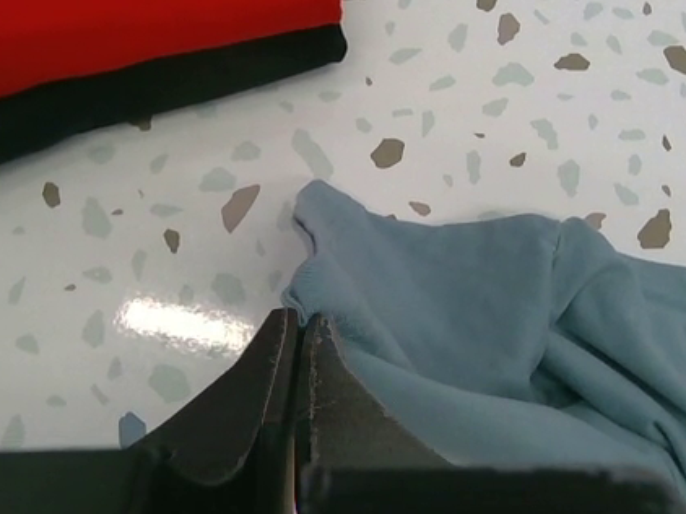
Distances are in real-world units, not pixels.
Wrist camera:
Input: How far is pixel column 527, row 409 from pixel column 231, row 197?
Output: Roughly 16.7 centimetres in a straight line.
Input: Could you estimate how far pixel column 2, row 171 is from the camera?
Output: Close to 31.1 centimetres.
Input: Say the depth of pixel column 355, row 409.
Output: Roughly 9.1 centimetres.
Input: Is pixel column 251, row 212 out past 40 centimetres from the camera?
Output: no
